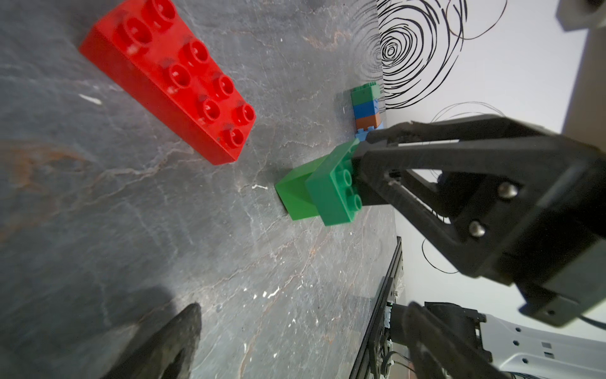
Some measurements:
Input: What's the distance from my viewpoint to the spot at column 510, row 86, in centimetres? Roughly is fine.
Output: Around 50 centimetres.
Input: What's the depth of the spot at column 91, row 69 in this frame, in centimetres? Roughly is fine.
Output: Its depth is about 8 centimetres.
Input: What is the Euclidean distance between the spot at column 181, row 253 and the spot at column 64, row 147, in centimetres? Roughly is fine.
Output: roughly 6 centimetres
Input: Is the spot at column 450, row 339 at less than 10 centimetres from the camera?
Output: yes
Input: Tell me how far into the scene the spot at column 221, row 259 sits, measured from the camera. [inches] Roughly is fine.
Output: Somewhere near 5 inches.
